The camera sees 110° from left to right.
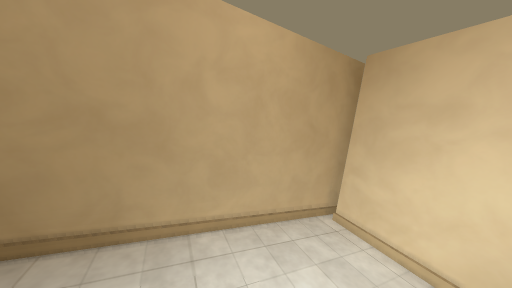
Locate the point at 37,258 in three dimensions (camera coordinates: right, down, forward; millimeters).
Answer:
(-1386, 726, 1144)

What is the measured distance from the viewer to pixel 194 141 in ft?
4.94

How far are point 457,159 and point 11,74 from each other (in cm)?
292.9

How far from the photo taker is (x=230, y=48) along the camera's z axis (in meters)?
1.51

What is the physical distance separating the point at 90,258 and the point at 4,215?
0.55m

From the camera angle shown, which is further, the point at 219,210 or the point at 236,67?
the point at 219,210

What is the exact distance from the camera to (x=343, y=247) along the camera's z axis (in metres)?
1.70

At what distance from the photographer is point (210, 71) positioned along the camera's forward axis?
1.47m

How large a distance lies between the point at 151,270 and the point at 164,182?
0.59 m

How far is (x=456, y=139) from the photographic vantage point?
1.34m

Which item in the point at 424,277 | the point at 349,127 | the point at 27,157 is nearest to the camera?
the point at 27,157

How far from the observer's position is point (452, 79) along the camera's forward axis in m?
1.39

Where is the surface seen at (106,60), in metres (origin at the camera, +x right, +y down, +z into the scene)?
(-0.980, -0.547, 1.182)

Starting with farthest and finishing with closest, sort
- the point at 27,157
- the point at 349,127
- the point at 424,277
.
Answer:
the point at 349,127 → the point at 424,277 → the point at 27,157

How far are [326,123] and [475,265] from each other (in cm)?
153.9

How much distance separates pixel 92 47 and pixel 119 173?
845 mm

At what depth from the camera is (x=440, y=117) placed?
143.3cm

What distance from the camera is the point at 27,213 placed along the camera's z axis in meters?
1.14

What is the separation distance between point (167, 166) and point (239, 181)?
2.142 feet

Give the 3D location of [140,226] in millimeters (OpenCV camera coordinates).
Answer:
(-917, 655, 1432)

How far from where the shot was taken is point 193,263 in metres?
1.27

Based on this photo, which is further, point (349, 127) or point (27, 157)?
point (349, 127)

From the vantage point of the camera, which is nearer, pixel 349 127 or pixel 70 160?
pixel 70 160
